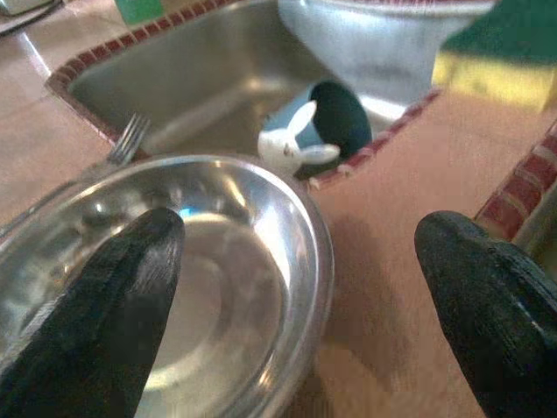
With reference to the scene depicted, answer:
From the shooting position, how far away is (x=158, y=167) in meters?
0.17

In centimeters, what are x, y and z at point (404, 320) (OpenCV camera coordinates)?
(4.7, 4.2, 13.2)

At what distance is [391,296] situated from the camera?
13.9 centimetres

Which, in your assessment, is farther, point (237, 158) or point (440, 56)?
point (440, 56)

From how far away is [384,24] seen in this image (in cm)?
38.9

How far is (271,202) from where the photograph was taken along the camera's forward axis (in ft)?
0.53

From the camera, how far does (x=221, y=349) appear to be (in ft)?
0.45

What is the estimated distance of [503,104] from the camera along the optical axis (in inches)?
8.22

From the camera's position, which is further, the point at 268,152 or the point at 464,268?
the point at 268,152

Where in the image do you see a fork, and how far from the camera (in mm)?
(122, 148), 241 mm

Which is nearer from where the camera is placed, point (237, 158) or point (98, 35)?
point (237, 158)

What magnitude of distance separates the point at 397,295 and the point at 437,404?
0.04 metres

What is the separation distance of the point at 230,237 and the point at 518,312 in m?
0.13

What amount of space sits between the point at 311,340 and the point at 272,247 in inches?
2.48

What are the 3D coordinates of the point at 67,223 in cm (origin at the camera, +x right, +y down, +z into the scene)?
(-10.0, 0.7, 16.6)

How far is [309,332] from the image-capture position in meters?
0.11

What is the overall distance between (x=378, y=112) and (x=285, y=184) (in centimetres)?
35.7

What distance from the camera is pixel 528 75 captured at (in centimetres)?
19.2
